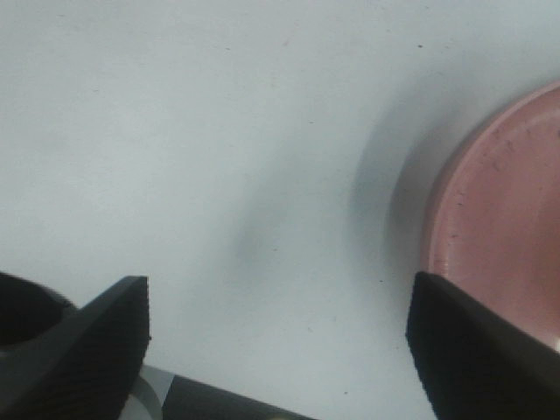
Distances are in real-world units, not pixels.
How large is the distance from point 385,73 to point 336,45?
0.031 meters

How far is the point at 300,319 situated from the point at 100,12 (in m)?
0.190

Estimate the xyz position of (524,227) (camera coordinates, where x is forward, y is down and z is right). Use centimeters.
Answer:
(25.0, 2.0, 13.8)

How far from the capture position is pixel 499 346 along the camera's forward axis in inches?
3.20

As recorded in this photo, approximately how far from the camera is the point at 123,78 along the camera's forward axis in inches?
8.68

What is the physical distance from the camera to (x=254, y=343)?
24.4 centimetres

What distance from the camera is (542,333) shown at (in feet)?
0.840

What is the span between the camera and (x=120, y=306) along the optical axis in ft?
0.322

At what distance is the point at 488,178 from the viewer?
24.2 cm

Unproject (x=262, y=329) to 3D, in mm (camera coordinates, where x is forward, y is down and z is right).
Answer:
(243, 76, -10)

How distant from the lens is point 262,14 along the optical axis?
0.740 ft

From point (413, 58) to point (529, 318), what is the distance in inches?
6.42

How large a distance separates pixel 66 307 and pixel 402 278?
0.604 feet

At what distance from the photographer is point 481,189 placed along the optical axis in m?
0.243

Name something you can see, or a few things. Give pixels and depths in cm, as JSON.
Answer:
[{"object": "pink plate", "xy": [499, 237], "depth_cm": 24.8}]
